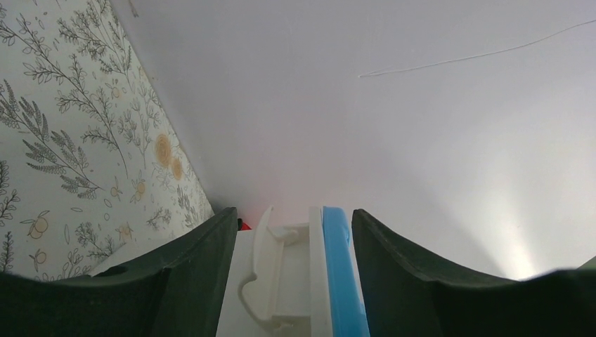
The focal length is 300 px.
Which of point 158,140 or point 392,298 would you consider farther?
point 158,140

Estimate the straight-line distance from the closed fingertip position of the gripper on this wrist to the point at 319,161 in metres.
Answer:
0.320

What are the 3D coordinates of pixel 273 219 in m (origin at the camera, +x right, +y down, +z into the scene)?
(-0.052, 0.093, 0.596)

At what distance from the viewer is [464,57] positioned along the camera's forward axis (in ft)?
1.098

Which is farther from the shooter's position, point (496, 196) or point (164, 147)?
point (496, 196)

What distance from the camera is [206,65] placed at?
1.131ft

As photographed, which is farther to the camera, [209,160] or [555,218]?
[555,218]

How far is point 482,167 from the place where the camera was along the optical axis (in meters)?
0.479

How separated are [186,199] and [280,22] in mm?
258

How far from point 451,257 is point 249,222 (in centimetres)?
50.7

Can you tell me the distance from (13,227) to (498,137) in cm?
52.6

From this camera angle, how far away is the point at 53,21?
20.8cm

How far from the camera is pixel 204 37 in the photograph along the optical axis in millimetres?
320

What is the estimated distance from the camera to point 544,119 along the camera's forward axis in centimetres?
40.3

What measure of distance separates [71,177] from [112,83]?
0.097 metres

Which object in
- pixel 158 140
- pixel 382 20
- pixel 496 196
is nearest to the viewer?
pixel 382 20

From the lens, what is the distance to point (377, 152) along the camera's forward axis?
0.450m

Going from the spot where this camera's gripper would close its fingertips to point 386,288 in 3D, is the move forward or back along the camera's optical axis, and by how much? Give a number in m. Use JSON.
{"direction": "back", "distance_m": 0.063}

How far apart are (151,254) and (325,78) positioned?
1.019ft

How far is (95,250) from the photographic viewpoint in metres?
0.235

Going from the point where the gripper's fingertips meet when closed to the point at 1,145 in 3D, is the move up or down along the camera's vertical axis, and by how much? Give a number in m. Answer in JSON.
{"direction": "up", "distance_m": 0.034}

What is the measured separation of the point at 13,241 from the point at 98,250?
0.070 m

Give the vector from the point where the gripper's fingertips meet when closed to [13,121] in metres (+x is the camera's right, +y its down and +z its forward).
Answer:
(-0.166, -0.049, 0.026)

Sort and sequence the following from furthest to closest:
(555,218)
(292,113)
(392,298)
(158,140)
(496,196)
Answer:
(555,218) > (496,196) > (292,113) > (158,140) > (392,298)

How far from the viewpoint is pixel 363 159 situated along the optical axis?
461mm

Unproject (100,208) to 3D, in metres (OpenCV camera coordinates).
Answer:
(-0.163, 0.030, 0.244)

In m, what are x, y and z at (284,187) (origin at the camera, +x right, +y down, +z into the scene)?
(-0.026, 0.027, 0.518)
